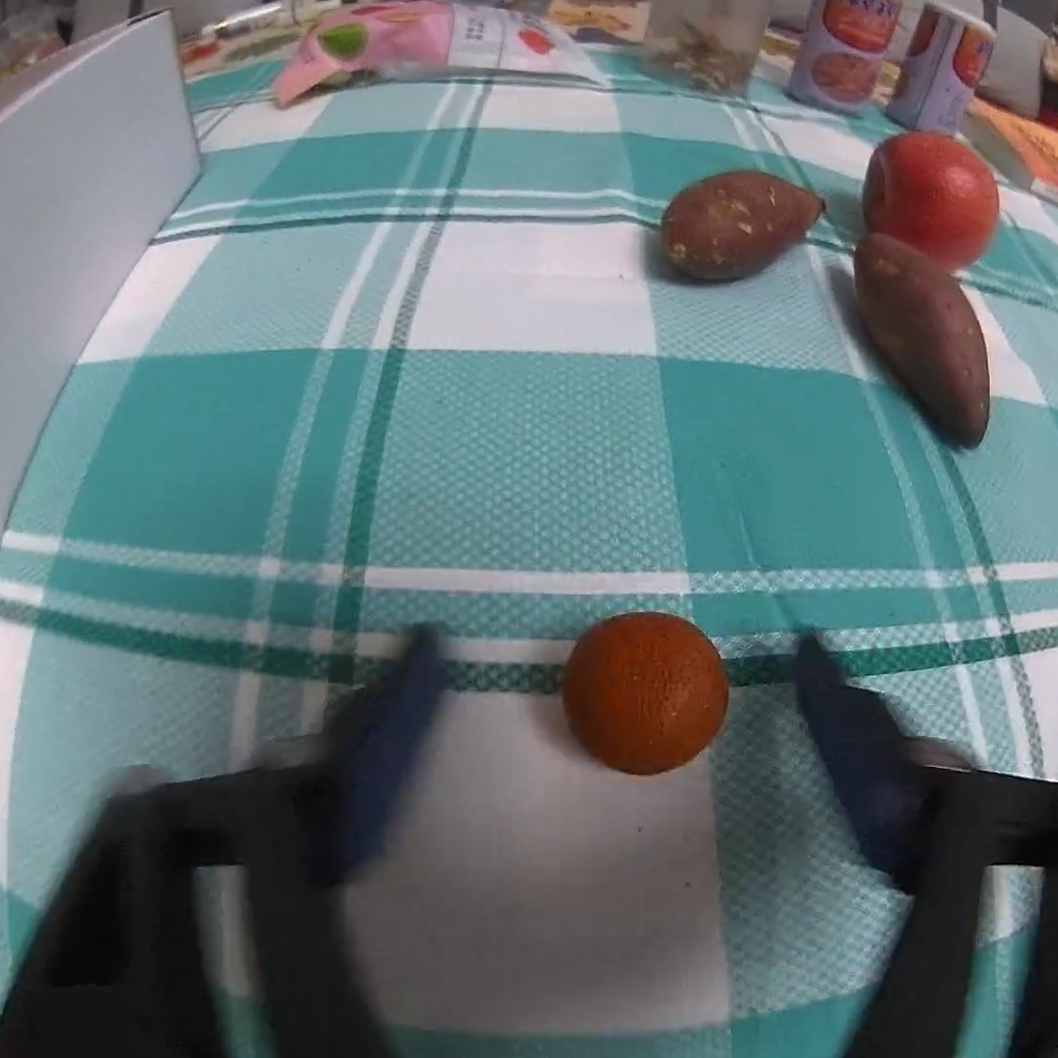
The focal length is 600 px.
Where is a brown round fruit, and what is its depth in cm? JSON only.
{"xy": [646, 691], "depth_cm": 10.0}
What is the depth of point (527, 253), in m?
0.206
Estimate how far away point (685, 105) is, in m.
0.319
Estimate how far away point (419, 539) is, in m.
0.137
